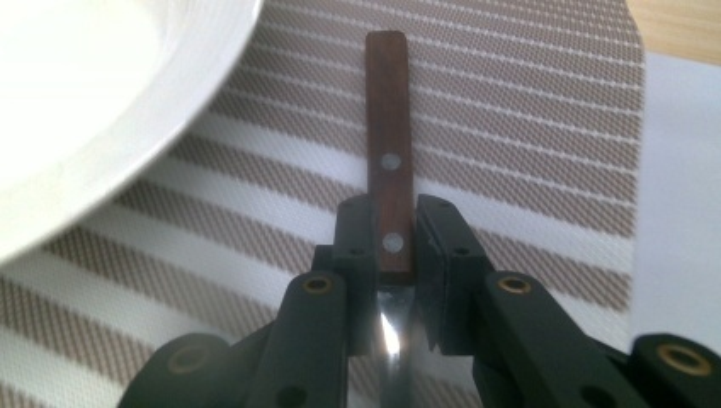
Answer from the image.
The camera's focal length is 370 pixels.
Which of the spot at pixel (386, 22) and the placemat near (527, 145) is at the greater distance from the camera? spot at pixel (386, 22)
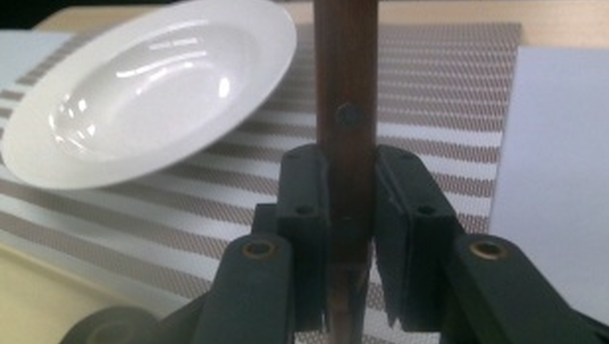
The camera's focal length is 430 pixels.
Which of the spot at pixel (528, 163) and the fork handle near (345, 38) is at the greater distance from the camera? spot at pixel (528, 163)
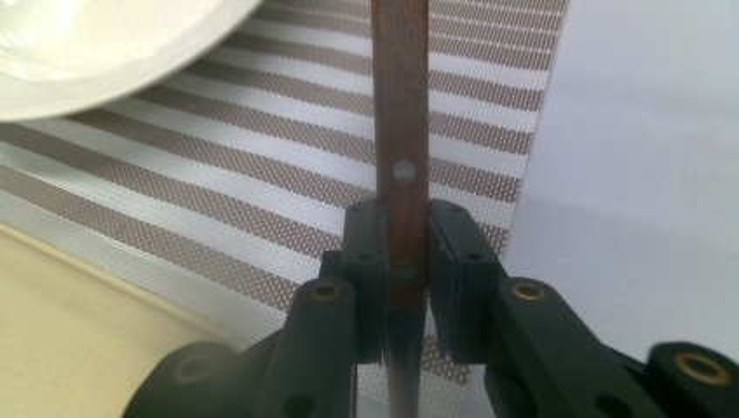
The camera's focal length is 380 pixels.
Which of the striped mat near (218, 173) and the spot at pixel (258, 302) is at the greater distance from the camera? striped mat near (218, 173)
